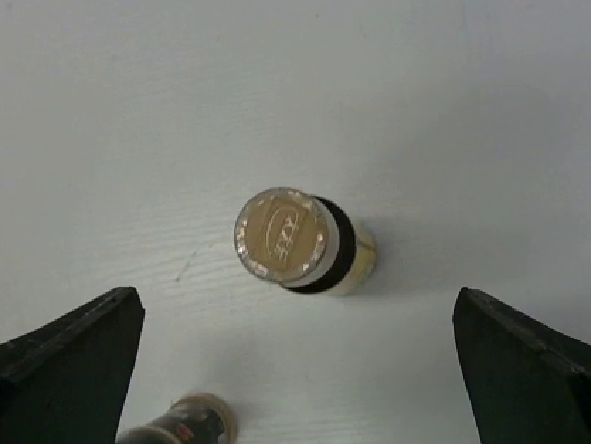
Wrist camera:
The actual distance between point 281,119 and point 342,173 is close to 4.7 cm.
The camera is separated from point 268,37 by 32.6 cm.
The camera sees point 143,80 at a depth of 33.7 cm.
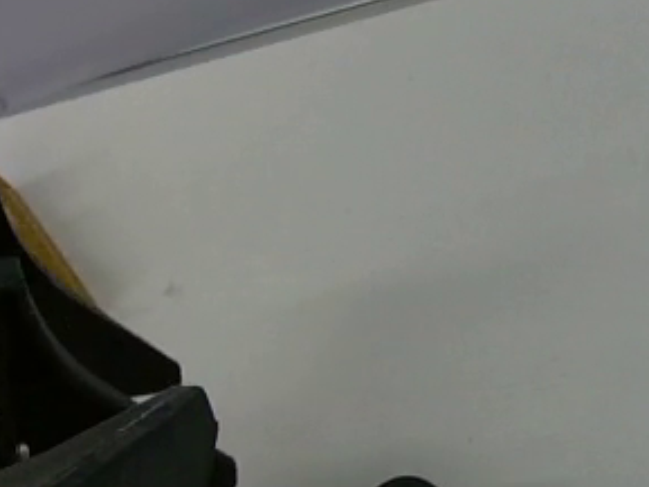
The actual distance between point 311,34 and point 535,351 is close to 40.0 cm.
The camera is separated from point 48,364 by 28.3 cm.
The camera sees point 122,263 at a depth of 70.7 cm.
